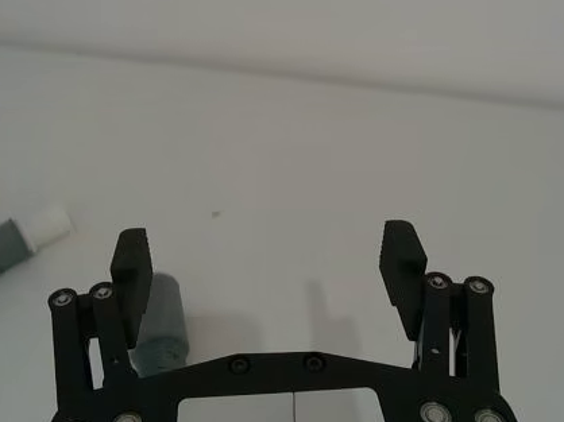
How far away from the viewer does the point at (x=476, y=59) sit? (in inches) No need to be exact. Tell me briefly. 14 in, roughly.
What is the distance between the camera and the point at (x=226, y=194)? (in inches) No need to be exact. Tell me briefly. Maybe 12 in.
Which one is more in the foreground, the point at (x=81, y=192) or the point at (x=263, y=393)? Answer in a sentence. It looks like the point at (x=263, y=393) is nearer.
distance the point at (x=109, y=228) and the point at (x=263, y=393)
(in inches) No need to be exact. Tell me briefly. About 8 in apart.
